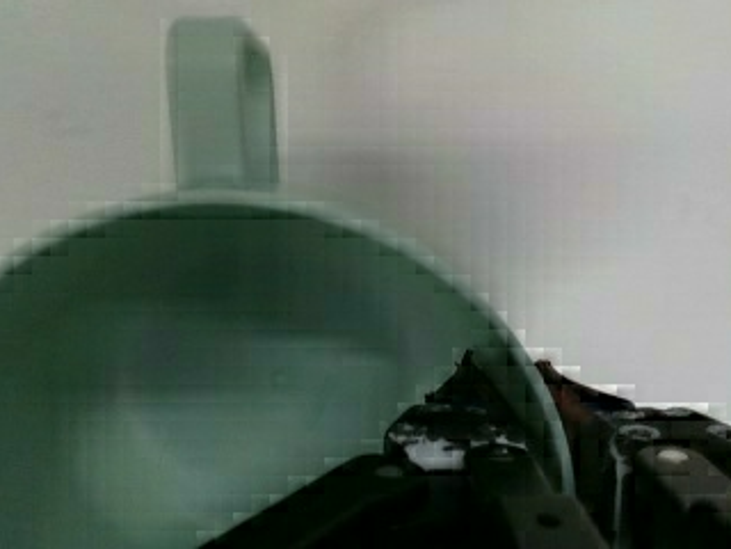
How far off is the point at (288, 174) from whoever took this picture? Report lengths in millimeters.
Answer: It's 197 mm away.
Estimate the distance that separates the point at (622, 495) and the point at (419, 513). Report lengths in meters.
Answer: I'd say 0.042 m.
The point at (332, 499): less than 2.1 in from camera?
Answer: no
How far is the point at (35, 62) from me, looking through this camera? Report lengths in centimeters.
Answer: Around 19.6 cm.
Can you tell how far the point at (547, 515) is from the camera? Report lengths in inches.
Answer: The camera is 3.4 in from the point at (547, 515).
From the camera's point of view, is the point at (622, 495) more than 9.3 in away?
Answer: no
